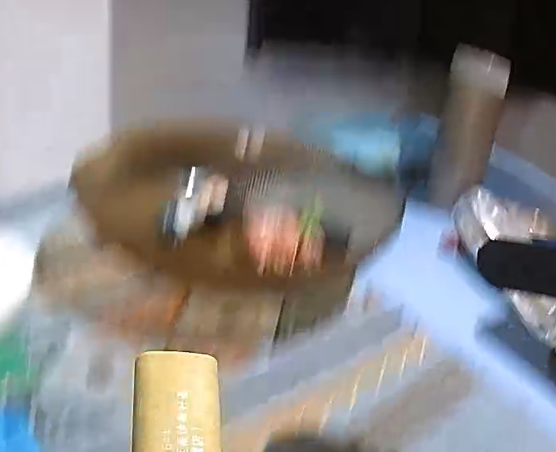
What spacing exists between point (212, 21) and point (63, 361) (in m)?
0.385

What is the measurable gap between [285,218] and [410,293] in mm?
126

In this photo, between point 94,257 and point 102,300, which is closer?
point 102,300

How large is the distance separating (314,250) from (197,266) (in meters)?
0.121

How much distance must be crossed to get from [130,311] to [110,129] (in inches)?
8.81

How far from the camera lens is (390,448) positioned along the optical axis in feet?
0.847

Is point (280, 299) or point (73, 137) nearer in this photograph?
point (280, 299)

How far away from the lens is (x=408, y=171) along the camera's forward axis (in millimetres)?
679

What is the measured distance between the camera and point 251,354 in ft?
1.017

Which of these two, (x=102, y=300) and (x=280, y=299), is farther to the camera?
(x=280, y=299)

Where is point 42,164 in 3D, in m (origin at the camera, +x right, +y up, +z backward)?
(-0.223, 0.069, -0.435)

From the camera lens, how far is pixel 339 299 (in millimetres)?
383

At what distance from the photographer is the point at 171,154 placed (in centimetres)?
48.2

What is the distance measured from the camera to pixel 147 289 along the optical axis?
0.357 metres

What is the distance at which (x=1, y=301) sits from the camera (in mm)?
294

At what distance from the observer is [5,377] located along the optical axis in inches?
9.24

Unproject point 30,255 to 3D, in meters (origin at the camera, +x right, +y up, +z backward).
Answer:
(-0.191, -0.017, -0.346)

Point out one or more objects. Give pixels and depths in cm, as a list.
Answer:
- tan cylindrical tube (176, 423): 11.1 cm
